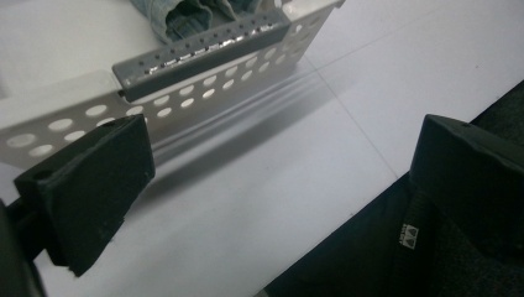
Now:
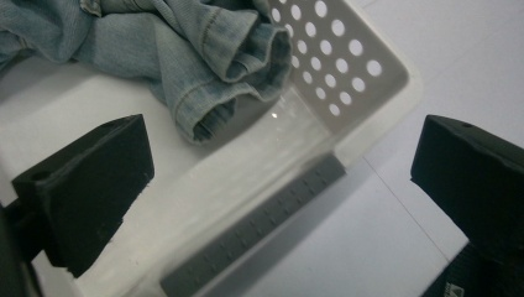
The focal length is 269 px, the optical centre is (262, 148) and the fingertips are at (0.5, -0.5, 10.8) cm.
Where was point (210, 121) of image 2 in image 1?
[185, 31]
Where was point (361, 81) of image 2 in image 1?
out of view
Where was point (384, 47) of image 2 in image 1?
out of view
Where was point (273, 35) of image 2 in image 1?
out of view
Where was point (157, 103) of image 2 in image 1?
[137, 13]
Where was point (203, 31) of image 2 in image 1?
out of view
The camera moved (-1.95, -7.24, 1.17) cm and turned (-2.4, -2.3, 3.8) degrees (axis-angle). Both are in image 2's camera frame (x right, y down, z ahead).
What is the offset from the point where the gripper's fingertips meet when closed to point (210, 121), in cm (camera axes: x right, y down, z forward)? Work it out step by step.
Match in image 1: (185, 31)
Lens distortion: small
Corrected for the turn = (185, 31) rotated by (2.4, 2.3, -3.8) degrees = (187, 24)
Disparity in y = 24 - 121 = -97 px
Pixels from centre = 24 - 148 = -124 px
Depth = (focal length * move down - pixels from centre * move ahead) / disparity = (269 * (-7.24) - (-124) * 1.17) / (-97) = (-1947.56 - (-145.08)) / (-97) = -1802.48 / (-97) = 18.6 cm
Right of the camera = (x - centre x) * depth / focal length = (210 - 262) * 18.6 / 269 = -3.6 cm
Down from the camera = (y - centre y) * depth / focal length = (121 - 148) * 18.6 / 269 = -1.9 cm
Offset = (right, down, depth) - fingertips = (-3.6, -1.9, 18.6) - (0.5, -0.5, 10.8) = (-4.1, -1.4, 7.8) cm
Between the fingers? no
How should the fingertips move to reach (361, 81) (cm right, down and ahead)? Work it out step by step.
Match in image 1: out of view, so can't triangulate
Estimated depth: about 15.3 cm
Right of the camera = (x - centre x) * depth / focal length = (361 - 262) * 15.3 / 269 = 5.6 cm
Down from the camera = (y - centre y) * depth / focal length = (81 - 148) * 15.3 / 269 = -3.8 cm
Offset = (right, down, depth) - fingertips = (5.6, -3.8, 15.3) - (0.5, -0.5, 10.8) = (5.1, -3.3, 4.5) cm
Between the fingers? no
